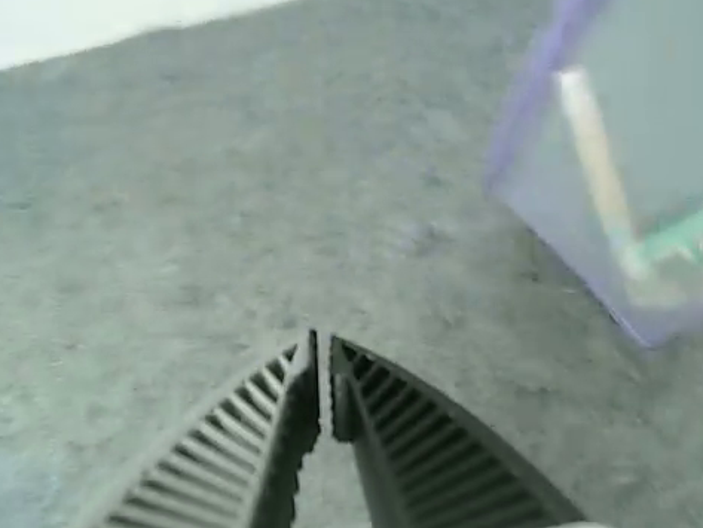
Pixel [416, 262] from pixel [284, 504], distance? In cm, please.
28.3 centimeters
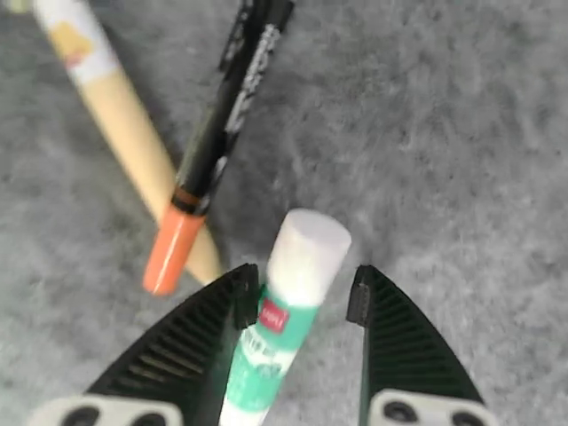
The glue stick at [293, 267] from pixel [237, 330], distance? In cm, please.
2.5 centimeters
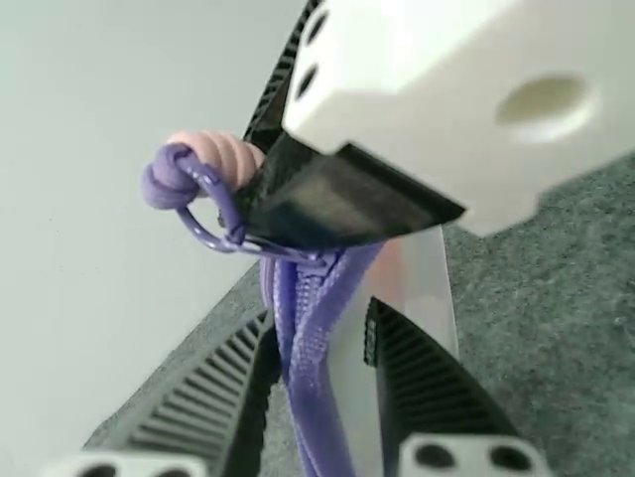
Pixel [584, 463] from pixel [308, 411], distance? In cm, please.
21.3 centimeters
